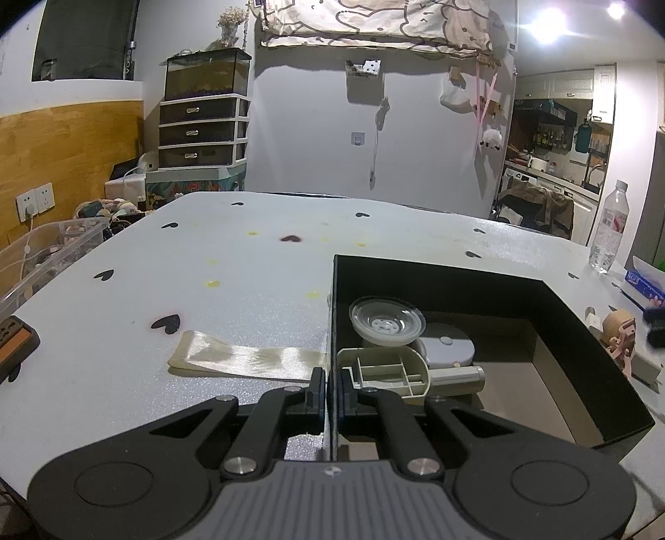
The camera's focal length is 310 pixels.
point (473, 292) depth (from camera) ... 9.7 inches
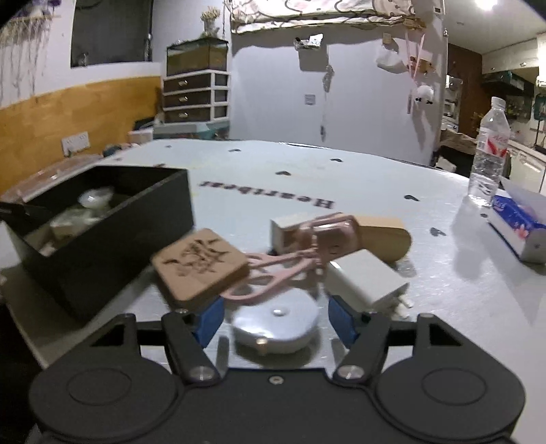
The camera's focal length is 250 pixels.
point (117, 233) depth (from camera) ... 6.8 inches
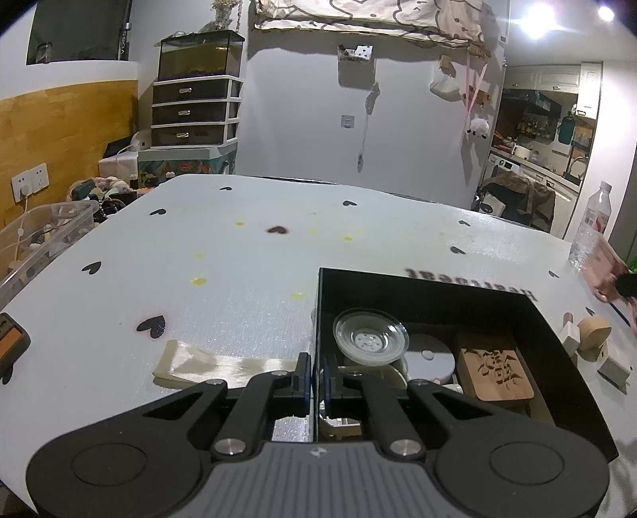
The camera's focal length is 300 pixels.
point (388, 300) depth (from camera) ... 9.1 inches
